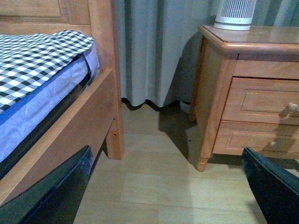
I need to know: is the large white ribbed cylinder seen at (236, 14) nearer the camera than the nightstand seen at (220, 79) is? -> Nope.
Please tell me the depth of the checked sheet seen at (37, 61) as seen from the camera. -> Roughly 31 centimeters.
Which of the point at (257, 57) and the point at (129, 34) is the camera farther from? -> The point at (129, 34).
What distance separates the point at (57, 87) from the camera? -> Roughly 33 centimeters.
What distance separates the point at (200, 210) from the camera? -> Roughly 59 centimeters.
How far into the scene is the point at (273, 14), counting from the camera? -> Roughly 78 centimeters.
